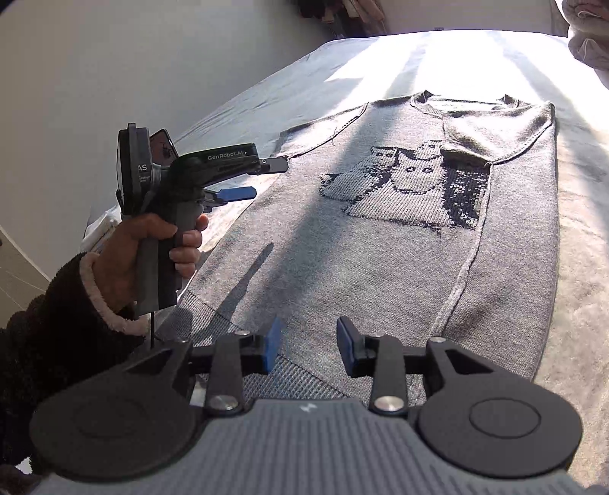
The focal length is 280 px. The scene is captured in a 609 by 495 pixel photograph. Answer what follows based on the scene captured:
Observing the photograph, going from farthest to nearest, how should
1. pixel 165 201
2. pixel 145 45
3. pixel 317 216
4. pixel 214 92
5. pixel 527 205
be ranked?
pixel 214 92 > pixel 145 45 > pixel 317 216 > pixel 165 201 > pixel 527 205

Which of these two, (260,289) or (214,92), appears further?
(214,92)

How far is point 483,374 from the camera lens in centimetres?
6.2

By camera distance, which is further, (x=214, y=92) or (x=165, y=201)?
(x=214, y=92)

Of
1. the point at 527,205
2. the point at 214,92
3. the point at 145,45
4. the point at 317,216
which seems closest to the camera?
the point at 527,205

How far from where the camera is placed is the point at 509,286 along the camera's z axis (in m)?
0.166

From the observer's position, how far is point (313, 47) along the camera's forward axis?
2.088 m

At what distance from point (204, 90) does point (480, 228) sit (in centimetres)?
194.4

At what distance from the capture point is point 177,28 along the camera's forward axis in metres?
1.287

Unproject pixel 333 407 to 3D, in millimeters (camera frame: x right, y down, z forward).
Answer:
(6, 34, 55)

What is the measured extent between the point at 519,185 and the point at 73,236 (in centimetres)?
185.9

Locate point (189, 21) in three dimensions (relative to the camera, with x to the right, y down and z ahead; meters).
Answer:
(-0.799, -1.568, 1.317)

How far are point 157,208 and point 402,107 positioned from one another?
0.426 metres

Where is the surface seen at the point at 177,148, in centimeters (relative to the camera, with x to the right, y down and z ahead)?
(-47.4, -38.2, 91.3)

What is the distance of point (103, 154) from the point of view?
4.158 feet

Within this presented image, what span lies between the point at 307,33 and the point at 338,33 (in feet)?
1.030

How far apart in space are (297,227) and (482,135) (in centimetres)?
27.1

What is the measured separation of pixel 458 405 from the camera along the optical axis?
0.051 meters

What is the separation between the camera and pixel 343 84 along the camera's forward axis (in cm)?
66.7

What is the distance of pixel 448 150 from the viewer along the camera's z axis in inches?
11.32

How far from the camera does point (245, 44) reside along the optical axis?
65.73 inches

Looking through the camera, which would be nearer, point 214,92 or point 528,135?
point 528,135

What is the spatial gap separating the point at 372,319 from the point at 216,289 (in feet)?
0.598
